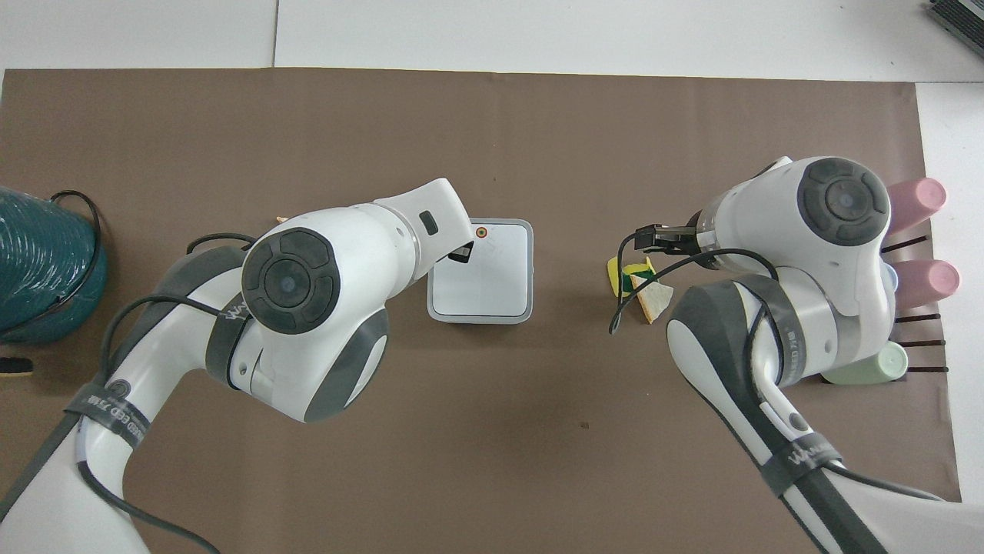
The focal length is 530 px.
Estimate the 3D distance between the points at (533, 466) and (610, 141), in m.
0.56
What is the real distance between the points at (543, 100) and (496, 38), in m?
0.14
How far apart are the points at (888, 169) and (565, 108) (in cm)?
56.3
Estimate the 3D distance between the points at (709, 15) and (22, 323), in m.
1.21
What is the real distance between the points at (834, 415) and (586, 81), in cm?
69.4
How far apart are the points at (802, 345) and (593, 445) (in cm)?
48.1
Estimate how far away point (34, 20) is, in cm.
94.3
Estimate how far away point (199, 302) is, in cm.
40.7
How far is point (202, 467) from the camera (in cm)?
82.3
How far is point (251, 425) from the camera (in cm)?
83.0
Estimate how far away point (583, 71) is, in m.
0.93
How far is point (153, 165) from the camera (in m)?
0.90
